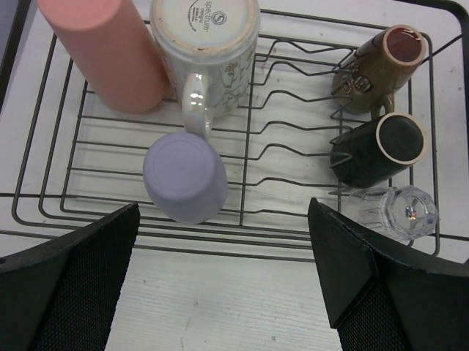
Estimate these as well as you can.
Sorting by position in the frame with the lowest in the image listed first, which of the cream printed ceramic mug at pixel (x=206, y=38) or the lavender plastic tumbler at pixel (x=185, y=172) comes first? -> The lavender plastic tumbler.
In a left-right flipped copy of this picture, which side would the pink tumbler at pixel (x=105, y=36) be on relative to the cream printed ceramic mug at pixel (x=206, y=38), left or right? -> Right.
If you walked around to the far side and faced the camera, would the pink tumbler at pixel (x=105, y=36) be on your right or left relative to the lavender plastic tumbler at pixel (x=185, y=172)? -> Right.
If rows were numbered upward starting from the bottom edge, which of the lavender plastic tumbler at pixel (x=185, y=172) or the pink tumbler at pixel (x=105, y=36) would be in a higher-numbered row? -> The pink tumbler.
